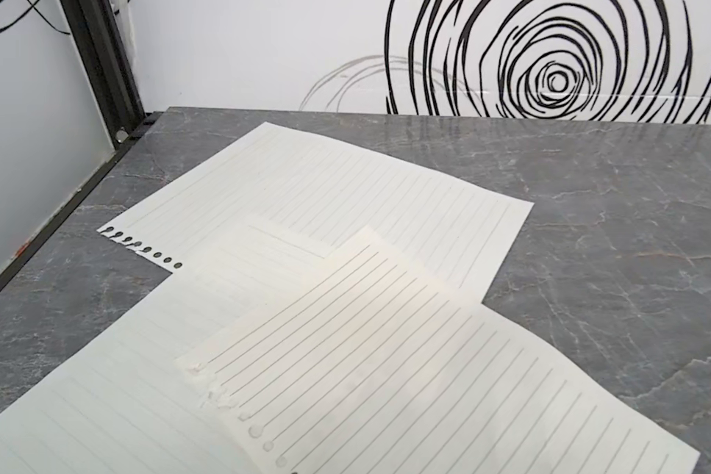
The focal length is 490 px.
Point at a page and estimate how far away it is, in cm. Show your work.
Position in the image: (315, 184)
Opposite edges: (159, 190), (521, 226)
Apparent size = √((521 - 159)² + (226 - 190)²) = 364 px
Real size ≈ 26.6 cm
Distance from the camera = focal length × real size / apparent size = 490 × 26.6 / 364 = 35.8 cm
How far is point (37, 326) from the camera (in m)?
0.278
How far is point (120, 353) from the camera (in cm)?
26.2
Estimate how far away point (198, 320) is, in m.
0.278
